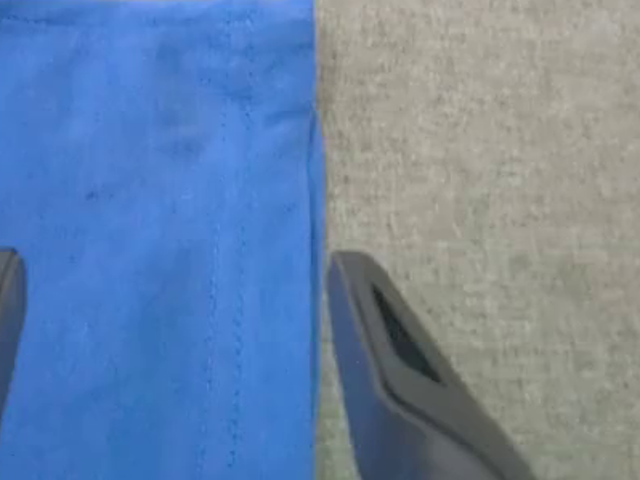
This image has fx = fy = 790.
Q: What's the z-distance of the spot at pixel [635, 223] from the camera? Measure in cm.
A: It's about 17.6 cm away.
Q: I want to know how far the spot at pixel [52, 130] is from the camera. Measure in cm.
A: Its depth is about 14.8 cm.
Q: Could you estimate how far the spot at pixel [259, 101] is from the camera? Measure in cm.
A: About 16.1 cm from the camera.
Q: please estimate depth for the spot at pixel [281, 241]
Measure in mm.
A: Roughly 151 mm from the viewpoint.
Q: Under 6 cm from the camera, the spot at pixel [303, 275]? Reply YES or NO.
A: NO
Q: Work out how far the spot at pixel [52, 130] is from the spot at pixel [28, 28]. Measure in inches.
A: roughly 1.0 in
